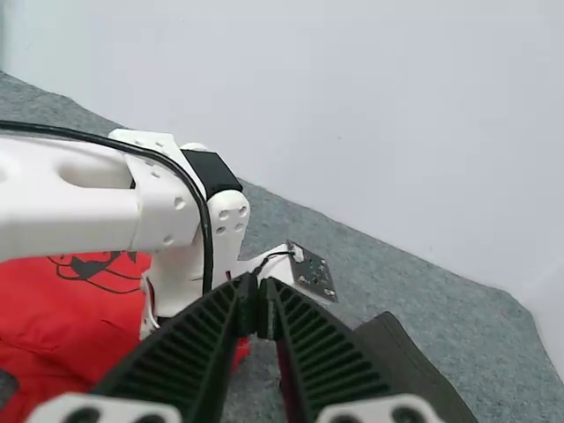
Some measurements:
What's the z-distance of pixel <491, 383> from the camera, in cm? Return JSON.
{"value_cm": 49.9}
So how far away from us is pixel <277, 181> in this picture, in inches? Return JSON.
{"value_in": 25.0}
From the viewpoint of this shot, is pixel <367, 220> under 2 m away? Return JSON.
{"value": true}
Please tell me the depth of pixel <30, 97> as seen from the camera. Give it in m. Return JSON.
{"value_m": 0.571}
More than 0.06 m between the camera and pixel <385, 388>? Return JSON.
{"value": true}
